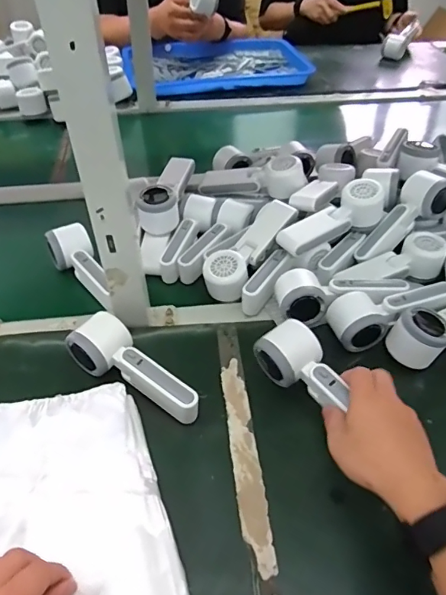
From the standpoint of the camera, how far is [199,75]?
1.19 meters

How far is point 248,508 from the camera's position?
1.443ft

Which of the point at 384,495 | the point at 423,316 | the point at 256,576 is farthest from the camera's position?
the point at 423,316

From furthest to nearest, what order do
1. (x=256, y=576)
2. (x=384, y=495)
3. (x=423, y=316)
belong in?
(x=423, y=316) > (x=256, y=576) > (x=384, y=495)

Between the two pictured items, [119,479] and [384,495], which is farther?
[119,479]

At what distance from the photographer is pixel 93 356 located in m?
0.52

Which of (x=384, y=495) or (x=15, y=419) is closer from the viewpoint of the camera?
(x=384, y=495)

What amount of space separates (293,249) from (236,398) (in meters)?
0.22

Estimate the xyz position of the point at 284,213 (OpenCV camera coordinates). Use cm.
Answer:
(8.5, -11.7, 64.9)

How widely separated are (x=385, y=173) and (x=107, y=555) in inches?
23.73

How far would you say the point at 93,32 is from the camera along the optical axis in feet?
1.18

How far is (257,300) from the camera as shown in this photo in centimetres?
61.4

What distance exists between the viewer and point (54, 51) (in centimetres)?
36.2

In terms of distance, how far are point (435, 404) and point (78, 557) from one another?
401mm

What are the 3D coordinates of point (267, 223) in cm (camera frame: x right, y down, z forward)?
(6.2, -10.3, 65.1)

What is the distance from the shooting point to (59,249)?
666mm

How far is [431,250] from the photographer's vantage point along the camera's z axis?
63.7 cm

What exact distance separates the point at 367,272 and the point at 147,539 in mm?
431

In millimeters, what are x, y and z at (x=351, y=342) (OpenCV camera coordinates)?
(151, 53, 549)

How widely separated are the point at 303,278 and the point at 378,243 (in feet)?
0.49

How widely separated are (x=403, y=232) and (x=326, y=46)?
108.8 centimetres

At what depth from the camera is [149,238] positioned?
0.70 meters

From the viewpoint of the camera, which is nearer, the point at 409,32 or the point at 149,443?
the point at 149,443
